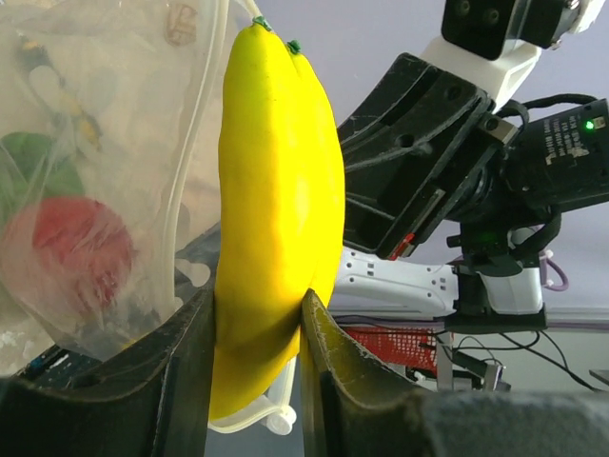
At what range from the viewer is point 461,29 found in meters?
0.236

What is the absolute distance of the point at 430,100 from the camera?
21.5 centimetres

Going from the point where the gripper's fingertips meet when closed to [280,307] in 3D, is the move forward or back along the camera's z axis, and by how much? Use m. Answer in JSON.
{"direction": "back", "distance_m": 0.019}

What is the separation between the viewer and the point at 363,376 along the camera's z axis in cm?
7.5

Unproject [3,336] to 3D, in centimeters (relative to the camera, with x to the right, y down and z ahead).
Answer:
(-23.4, 8.4, 30.1)

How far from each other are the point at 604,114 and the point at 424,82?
11.3 cm

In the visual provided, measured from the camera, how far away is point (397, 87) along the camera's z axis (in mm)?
223

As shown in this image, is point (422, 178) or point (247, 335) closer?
point (247, 335)

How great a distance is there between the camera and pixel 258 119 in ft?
0.391

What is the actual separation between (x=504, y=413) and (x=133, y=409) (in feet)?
0.171

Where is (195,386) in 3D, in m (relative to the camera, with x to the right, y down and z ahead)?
(-0.029, 0.042, 0.106)

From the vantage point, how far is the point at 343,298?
2.772ft

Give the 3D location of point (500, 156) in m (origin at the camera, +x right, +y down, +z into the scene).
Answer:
(0.128, -0.047, 0.277)

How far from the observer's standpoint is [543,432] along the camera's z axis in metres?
0.031

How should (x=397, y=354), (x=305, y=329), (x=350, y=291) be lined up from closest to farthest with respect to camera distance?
(x=305, y=329)
(x=350, y=291)
(x=397, y=354)

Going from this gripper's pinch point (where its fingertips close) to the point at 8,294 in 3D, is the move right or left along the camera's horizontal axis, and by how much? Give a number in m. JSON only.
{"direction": "left", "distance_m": 0.217}

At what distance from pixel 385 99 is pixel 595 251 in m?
0.631

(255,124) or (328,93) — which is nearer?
(255,124)

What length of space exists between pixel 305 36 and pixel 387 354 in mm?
676

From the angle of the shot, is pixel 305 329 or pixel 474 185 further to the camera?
pixel 474 185

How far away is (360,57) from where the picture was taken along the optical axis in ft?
2.271

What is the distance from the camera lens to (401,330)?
0.840m

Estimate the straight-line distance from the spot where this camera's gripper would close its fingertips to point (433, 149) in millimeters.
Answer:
130

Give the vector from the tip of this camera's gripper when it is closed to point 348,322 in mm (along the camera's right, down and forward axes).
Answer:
(107, 170, 714)

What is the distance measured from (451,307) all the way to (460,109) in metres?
0.392

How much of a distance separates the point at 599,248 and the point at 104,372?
2.583 feet

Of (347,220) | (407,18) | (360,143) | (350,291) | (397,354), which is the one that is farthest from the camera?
(397,354)
